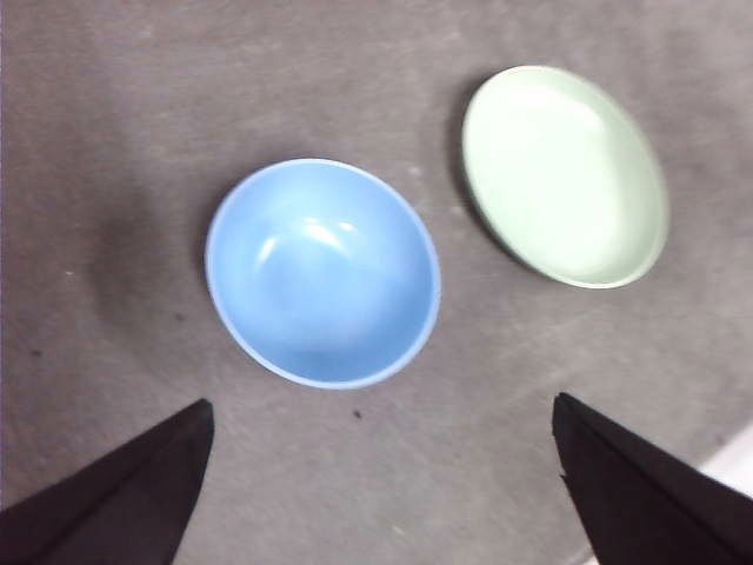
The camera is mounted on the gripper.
how far till the fingertips are even with the blue bowl @ (324,271)
Reply in plain English. Answer: Ignoring sideways offset, the blue bowl @ (324,271) is ahead of the fingertips along the gripper's pointing direction by 22.9 cm.
how far till the fingertips are even with the green plate @ (565,175)
Reply in plain English. Answer: Ignoring sideways offset, the green plate @ (565,175) is ahead of the fingertips along the gripper's pointing direction by 36.5 cm.
How far to the left or right of where the gripper is pointing is the green plate @ (565,175)? Reply in plain English. Answer: The lateral shift required before the jaws line up with the green plate @ (565,175) is 15.6 cm right.
Right or left: which way to slide the gripper toward the blue bowl @ (324,271)? Reply in plain English. Answer: The lateral correction needed for the blue bowl @ (324,271) is to the left.
